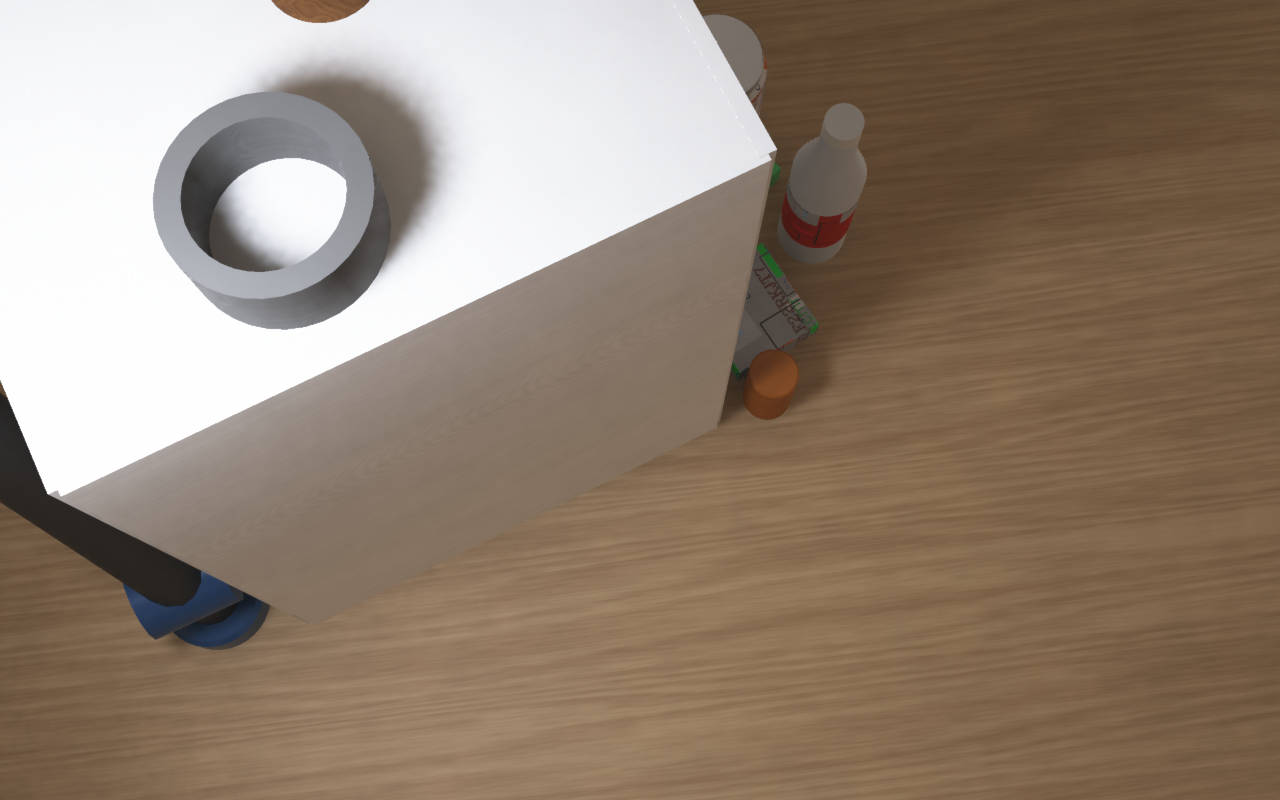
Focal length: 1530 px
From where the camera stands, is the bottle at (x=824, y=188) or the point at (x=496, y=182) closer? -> the point at (x=496, y=182)
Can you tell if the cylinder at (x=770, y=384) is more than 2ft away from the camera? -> yes
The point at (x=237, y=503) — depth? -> 2.8ft
